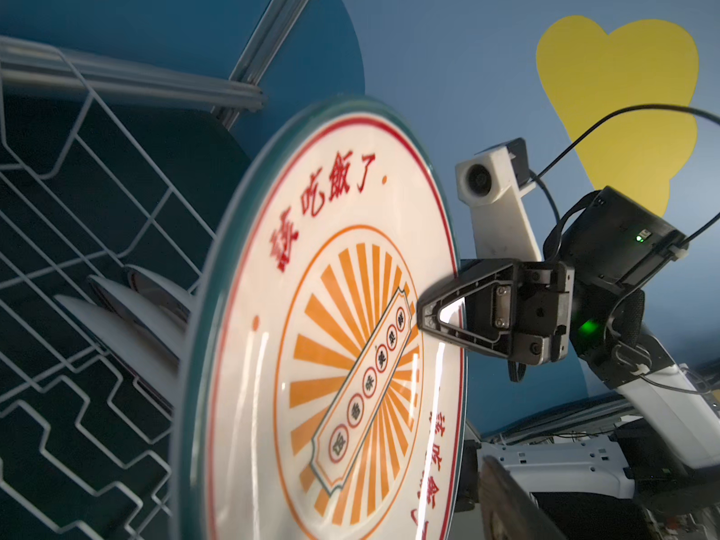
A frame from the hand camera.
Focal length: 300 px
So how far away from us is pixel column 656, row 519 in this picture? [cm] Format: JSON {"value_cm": 33.2}
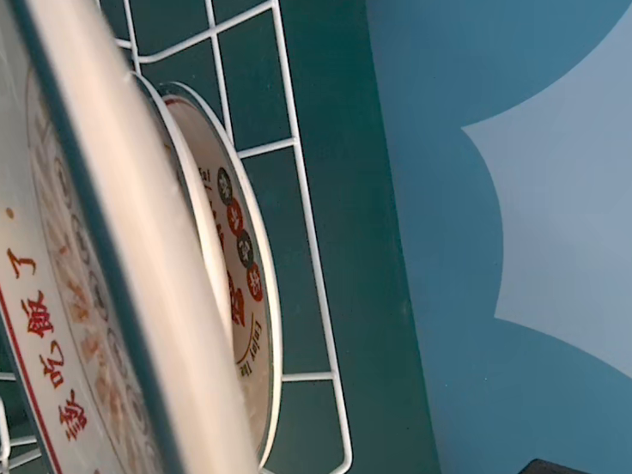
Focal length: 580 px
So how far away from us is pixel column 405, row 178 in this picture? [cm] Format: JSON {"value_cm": 75.1}
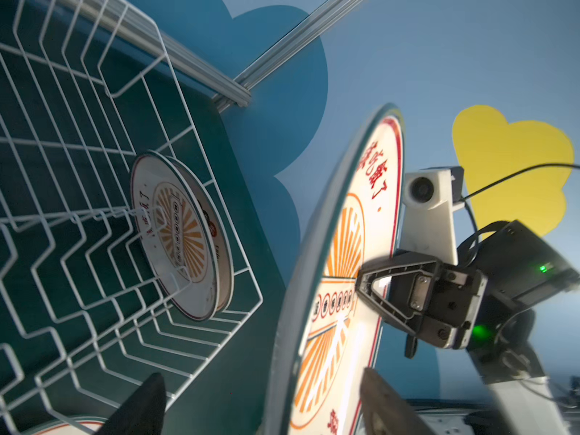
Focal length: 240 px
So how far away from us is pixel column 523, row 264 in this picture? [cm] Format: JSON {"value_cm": 25.8}
